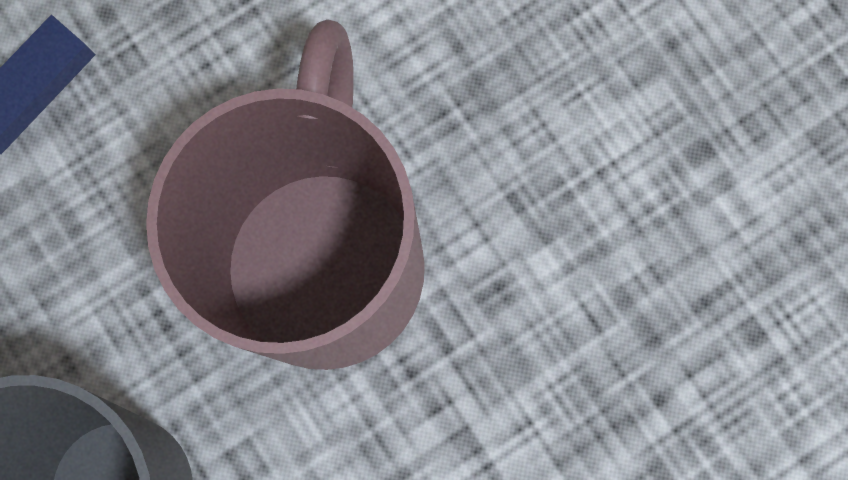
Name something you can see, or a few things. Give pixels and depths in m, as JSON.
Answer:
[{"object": "mug", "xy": [290, 220], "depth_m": 0.429}]

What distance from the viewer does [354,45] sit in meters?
0.443

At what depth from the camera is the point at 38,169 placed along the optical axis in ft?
1.439

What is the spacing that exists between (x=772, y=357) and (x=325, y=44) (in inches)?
8.12

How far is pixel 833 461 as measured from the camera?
0.413 metres

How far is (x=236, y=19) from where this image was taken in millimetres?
446

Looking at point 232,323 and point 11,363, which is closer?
point 232,323

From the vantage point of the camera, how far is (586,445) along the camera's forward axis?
41.7 centimetres

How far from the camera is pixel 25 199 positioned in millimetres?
437

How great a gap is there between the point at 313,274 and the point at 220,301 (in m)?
0.048

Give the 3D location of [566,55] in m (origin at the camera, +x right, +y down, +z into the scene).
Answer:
(0.056, -0.073, 0.440)

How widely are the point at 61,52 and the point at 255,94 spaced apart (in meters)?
0.144

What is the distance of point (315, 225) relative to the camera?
428mm

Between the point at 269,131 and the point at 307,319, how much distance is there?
92 mm

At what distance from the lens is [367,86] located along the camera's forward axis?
440mm

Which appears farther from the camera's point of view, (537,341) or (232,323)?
(537,341)

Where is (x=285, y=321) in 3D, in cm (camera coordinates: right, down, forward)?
(-5.2, 3.1, 42.3)
